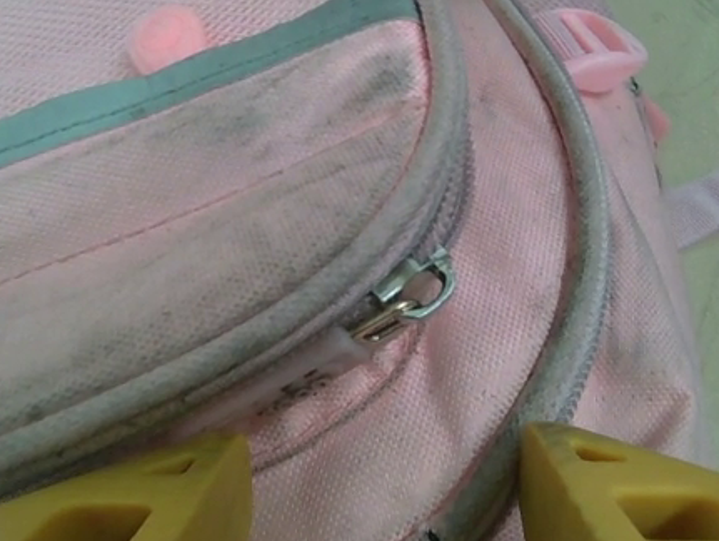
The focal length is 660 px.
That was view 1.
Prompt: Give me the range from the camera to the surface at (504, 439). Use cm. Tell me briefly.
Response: The surface at (504, 439) sits 9.4 cm from the camera.

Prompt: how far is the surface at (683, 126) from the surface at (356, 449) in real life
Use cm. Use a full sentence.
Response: A string stretched from the surface at (356, 449) to the surface at (683, 126) would measure 23.5 cm.

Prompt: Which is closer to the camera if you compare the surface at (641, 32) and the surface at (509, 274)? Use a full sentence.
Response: The nearer to the camera, of the surface at (641, 32) and the surface at (509, 274), is the surface at (509, 274).

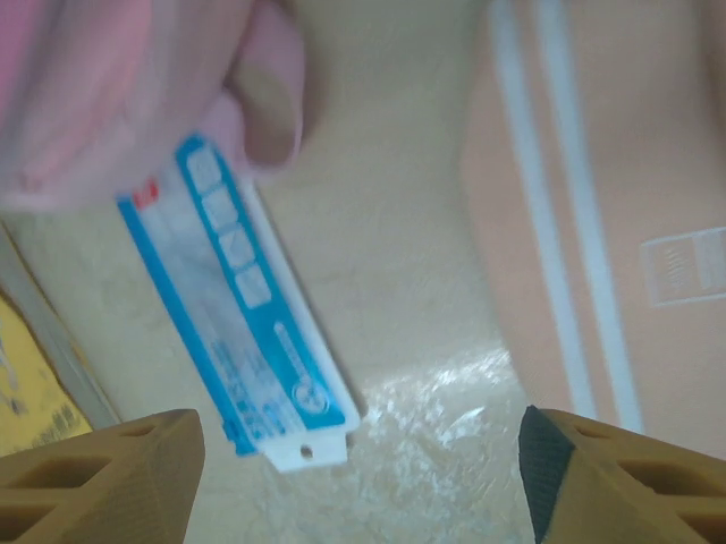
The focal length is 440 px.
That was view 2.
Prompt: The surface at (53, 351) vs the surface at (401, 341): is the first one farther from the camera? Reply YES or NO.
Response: YES

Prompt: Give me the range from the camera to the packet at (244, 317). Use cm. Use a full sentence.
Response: The packet at (244, 317) lies at roughly 22.4 cm from the camera.

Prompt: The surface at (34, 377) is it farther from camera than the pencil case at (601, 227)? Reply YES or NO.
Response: YES

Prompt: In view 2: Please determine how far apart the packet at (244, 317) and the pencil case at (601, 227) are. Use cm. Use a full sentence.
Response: Going straight from the packet at (244, 317) to the pencil case at (601, 227) covers 16.4 cm.

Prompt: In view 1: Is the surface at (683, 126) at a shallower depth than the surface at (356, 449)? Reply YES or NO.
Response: NO

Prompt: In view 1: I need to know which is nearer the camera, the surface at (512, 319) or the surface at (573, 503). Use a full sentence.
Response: Of the two, the surface at (512, 319) and the surface at (573, 503), the one nearest the camera is the surface at (573, 503).

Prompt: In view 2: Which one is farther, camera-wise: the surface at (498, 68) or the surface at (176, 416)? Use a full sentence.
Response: Of the surface at (498, 68) and the surface at (176, 416), the camera is farther from the surface at (498, 68).

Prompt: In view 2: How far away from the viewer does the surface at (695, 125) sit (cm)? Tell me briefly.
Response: The surface at (695, 125) sits 12.9 cm from the camera.

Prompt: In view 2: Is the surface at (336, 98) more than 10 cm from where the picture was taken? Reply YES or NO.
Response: YES

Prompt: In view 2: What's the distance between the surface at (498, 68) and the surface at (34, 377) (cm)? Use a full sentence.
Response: From the surface at (498, 68) to the surface at (34, 377) it is 33.1 cm.

